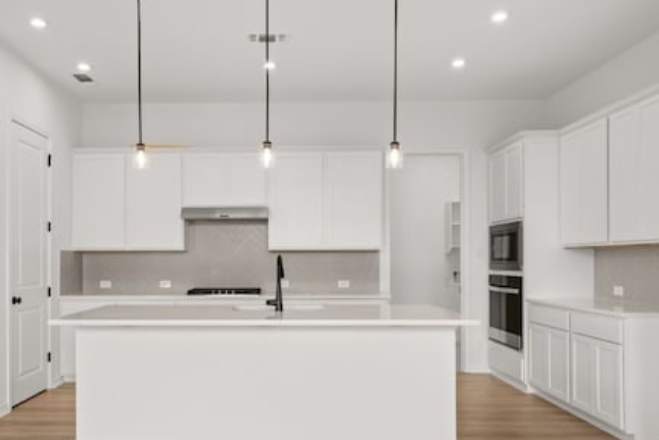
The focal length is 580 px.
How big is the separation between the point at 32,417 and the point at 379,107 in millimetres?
4492

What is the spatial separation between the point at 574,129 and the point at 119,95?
431 centimetres

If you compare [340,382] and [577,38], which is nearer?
[340,382]

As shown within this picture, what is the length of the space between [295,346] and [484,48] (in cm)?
293

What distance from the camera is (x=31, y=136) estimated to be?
487cm

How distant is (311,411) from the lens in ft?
11.6

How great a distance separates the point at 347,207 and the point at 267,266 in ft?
3.48

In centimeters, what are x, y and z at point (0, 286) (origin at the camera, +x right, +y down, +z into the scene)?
(-250, 50, 419)

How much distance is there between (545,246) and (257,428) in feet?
10.7

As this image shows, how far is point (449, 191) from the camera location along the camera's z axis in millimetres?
8305

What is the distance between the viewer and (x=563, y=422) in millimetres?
4437

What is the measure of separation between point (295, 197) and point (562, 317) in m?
2.70

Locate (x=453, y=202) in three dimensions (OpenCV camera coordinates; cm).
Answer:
(162, -22, 796)

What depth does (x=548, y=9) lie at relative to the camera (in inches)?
168

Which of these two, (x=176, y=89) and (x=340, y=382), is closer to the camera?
(x=340, y=382)

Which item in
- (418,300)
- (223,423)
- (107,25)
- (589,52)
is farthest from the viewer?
(418,300)

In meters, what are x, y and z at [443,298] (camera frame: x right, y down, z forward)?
(1.53, 1.08, 8.13)

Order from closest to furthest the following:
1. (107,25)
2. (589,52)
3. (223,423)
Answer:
(223,423) → (107,25) → (589,52)

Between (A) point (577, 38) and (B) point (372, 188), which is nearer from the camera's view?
(A) point (577, 38)

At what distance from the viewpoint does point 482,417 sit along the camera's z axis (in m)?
4.48

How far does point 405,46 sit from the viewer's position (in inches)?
191

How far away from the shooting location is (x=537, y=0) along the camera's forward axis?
4099 mm

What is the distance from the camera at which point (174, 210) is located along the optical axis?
19.4 feet
